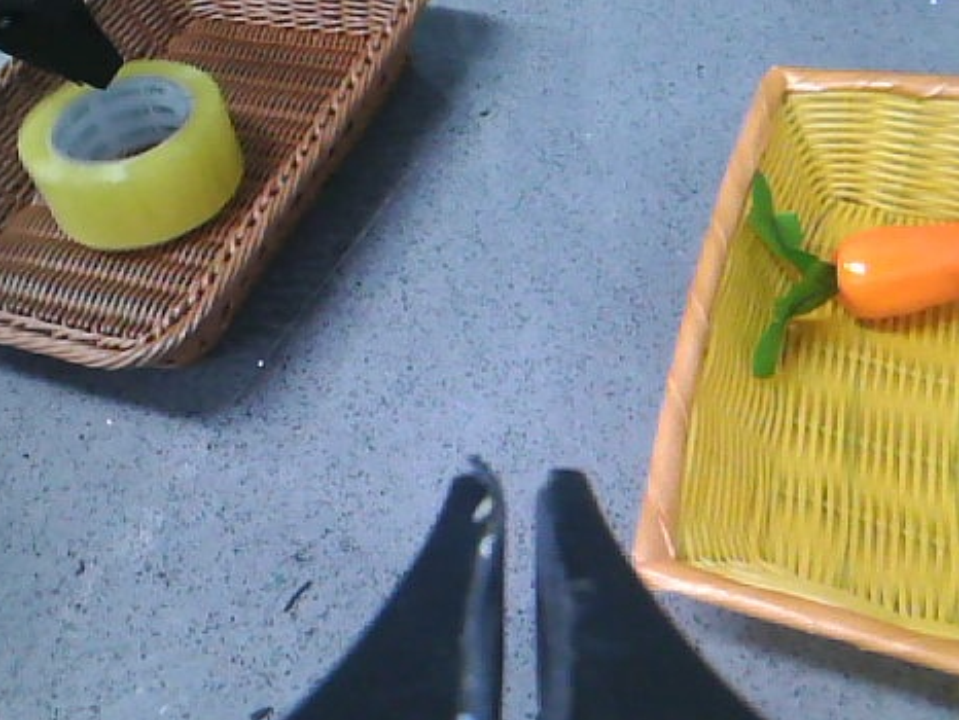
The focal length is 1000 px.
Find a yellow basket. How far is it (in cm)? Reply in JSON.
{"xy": [894, 496], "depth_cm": 41.1}
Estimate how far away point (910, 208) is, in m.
0.51
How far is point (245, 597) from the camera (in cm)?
43.7
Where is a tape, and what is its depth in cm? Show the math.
Pixel: (134, 159)
Edge pixels: (41, 191), (228, 122)
Size in pixels = sqrt((228 - 41)^2 + (191 - 122)^2) = 199 px
Actual size ≈ 10.4 cm
Distance from the camera = focal length * actual size / size in pixels = 1000 * 10.4 / 199 = 52.3 cm
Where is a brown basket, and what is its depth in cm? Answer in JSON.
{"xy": [299, 19], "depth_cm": 69.1}
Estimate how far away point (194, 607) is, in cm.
43.8
